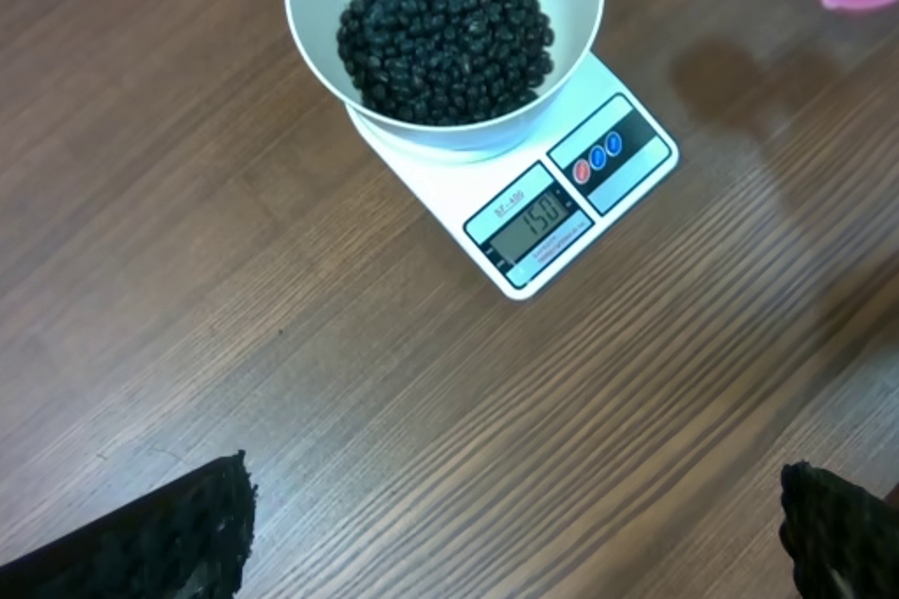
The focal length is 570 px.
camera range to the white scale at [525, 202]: 14.3 inches
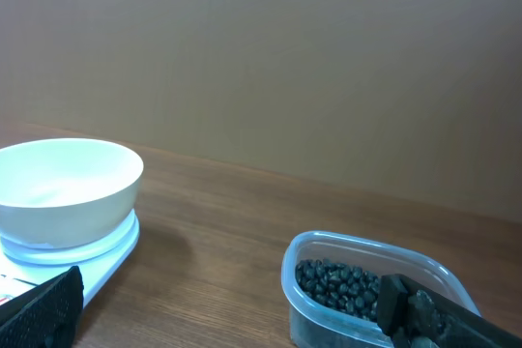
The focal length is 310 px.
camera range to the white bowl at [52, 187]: 15.4 inches
